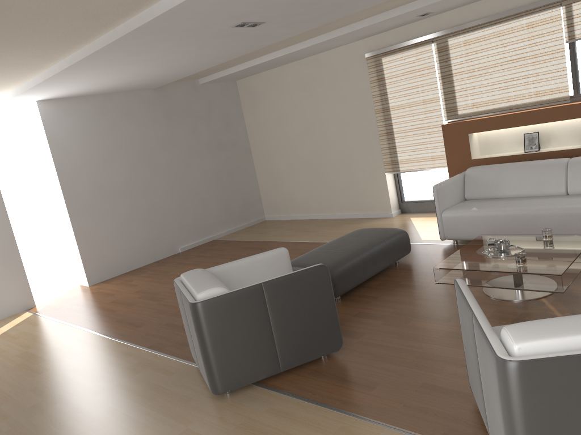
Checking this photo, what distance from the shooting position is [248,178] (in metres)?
8.89

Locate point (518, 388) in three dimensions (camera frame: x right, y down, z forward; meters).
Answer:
(0.76, 0.57, 1.68)

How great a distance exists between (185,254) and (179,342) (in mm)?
3562

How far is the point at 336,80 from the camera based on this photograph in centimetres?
732

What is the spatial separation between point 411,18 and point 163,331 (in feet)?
14.7

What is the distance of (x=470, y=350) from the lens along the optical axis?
2.32m

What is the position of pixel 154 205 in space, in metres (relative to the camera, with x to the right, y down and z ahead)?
(-2.04, -0.17, 7.56)

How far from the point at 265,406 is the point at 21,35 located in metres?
3.14

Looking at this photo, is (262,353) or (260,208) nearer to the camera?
(262,353)

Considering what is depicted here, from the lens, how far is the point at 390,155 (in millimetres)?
7009

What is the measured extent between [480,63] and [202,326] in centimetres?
466

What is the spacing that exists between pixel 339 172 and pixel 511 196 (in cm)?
294

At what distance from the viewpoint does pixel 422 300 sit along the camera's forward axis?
13.2ft

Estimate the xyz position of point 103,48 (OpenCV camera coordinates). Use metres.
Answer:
(-1.59, -1.44, 4.27)

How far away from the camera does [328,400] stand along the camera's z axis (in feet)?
9.43

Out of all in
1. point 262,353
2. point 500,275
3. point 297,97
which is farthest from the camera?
point 297,97

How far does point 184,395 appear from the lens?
10.8 feet

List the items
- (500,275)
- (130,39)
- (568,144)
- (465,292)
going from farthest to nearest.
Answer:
1. (568,144)
2. (130,39)
3. (500,275)
4. (465,292)

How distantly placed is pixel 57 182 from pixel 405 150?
465 cm

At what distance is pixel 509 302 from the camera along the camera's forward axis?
145 inches

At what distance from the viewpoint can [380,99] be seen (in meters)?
6.88

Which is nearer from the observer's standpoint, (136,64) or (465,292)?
(465,292)

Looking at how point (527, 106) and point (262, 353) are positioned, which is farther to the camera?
point (527, 106)
